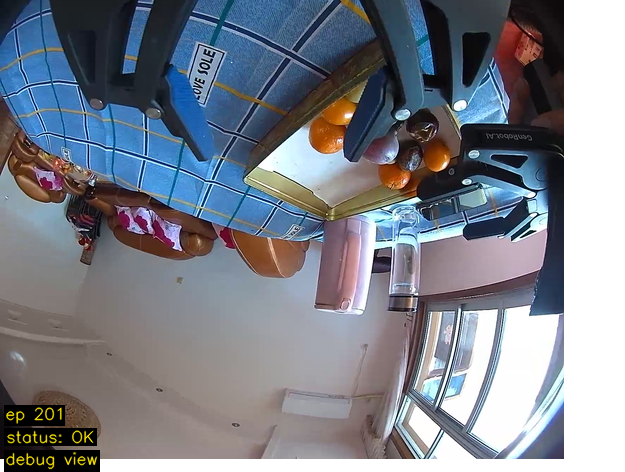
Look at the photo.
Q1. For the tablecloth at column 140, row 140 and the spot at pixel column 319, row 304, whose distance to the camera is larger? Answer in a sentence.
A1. My answer is the spot at pixel column 319, row 304.

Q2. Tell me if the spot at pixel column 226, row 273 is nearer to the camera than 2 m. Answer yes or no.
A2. no

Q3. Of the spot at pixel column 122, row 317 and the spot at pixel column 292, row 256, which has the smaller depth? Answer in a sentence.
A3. The spot at pixel column 292, row 256 is closest.

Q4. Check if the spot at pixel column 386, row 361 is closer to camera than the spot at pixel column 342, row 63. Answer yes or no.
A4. no

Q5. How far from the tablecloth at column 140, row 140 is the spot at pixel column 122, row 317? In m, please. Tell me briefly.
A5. Estimated: 3.69 m.

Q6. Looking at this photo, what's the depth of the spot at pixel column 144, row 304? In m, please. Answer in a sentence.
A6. I'd estimate 2.62 m.

